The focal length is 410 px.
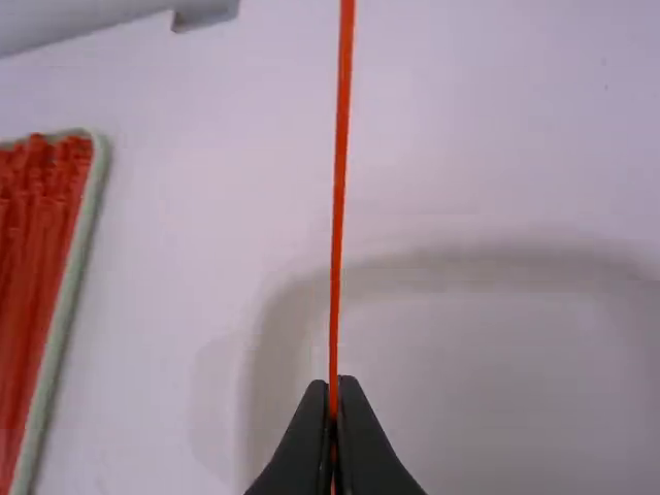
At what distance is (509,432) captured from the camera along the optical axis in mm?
180

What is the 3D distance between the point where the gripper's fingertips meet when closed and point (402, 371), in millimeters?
116

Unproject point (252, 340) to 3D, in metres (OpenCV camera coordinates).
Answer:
(-0.038, 0.042, 0.192)

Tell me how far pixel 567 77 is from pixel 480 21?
0.07 m

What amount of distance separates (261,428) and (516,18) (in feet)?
0.91

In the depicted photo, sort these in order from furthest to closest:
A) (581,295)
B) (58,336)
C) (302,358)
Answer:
(58,336) → (302,358) → (581,295)

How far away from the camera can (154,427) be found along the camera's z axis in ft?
0.78

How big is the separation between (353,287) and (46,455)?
225 mm

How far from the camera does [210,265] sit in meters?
0.26

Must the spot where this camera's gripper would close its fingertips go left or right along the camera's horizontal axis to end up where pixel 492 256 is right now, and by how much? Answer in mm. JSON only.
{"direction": "right", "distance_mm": 72}

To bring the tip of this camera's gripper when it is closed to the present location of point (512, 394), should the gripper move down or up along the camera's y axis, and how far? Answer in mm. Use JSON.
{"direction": "down", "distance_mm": 30}

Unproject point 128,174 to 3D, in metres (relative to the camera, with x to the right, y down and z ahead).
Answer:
(-0.156, -0.060, 0.310)

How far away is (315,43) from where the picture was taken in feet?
0.96

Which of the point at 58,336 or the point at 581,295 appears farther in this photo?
the point at 58,336

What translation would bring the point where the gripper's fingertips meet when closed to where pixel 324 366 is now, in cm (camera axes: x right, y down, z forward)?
(-0.4, 2.6, 12.1)

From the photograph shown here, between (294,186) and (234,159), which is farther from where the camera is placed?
(234,159)

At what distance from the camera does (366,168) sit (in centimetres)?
24.7

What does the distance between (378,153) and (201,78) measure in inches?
6.61

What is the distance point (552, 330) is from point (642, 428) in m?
0.05

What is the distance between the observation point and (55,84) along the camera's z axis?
1.236 ft

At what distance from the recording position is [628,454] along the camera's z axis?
0.533 ft

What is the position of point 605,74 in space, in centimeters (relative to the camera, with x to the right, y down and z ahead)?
(15.0, -9.7, 21.9)

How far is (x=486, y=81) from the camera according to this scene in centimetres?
24.0

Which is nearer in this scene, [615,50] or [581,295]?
[581,295]

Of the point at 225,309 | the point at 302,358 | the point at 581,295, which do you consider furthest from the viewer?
the point at 225,309

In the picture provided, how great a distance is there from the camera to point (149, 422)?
24.0cm

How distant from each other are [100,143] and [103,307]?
13.3 cm
